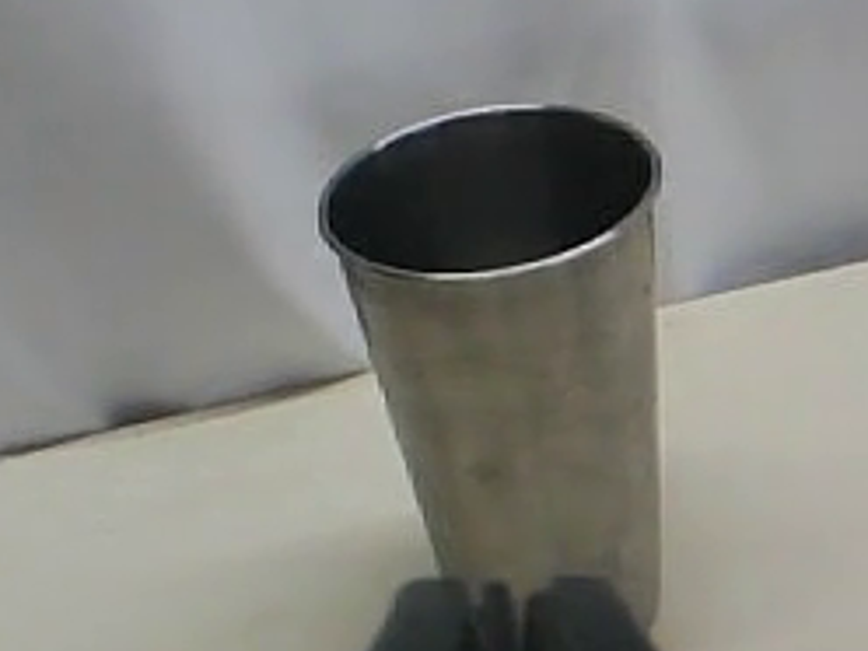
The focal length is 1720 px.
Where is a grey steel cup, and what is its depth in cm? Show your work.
Location: (488, 236)
Endpoints: (372, 364), (652, 364)
Apparent size = 652 - 372 = 280 px
Actual size ≈ 7.5 cm
Distance = focal length * actual size / apparent size = 1720 * 7.5 / 280 = 46.1 cm
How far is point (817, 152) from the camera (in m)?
0.643
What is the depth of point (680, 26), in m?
0.604
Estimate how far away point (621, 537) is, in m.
0.485
